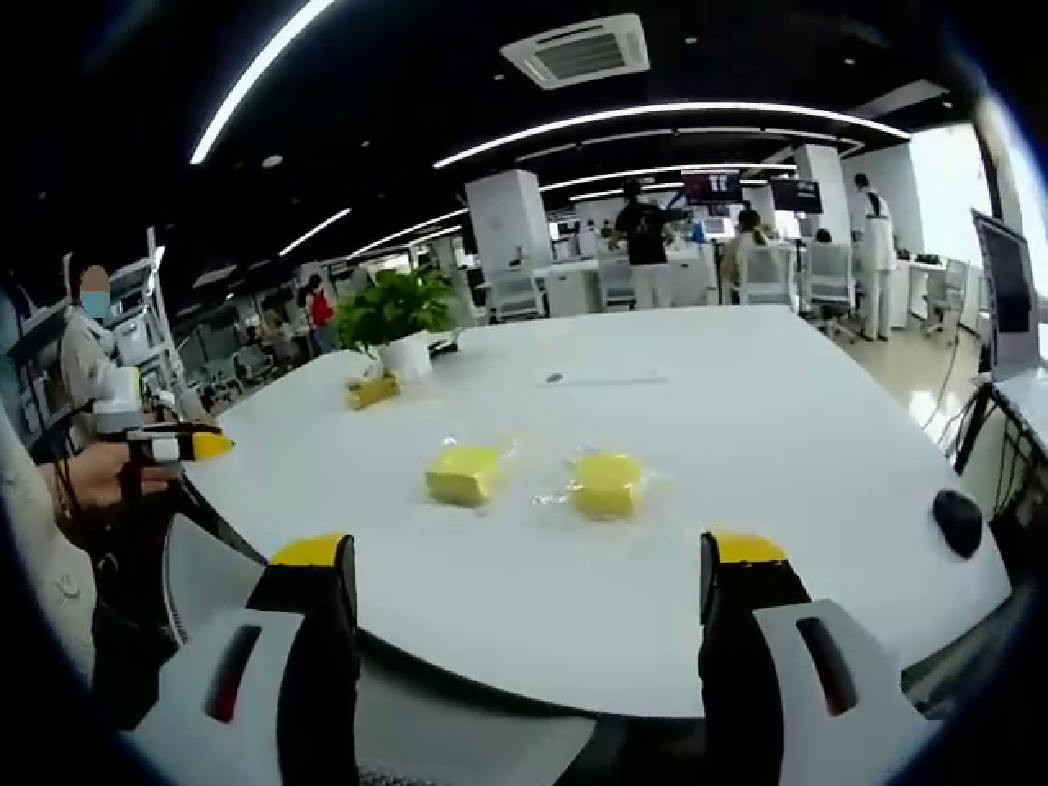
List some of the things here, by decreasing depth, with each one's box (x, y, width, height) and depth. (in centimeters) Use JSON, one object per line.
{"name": "white office chair", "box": [488, 267, 56, 54], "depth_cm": 373.4}
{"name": "white office chair", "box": [598, 255, 37, 56], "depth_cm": 322.3}
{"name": "black monitor", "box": [683, 172, 59, 34], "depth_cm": 267.1}
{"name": "white office chair", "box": [730, 246, 63, 62], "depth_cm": 203.6}
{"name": "yellow box", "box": [347, 375, 53, 34], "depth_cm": 82.7}
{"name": "green potted plant", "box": [336, 270, 116, 112], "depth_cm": 82.4}
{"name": "yellow wrapped block", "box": [426, 445, 75, 63], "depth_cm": 41.5}
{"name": "yellow wrapped block", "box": [571, 452, 71, 67], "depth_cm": 35.0}

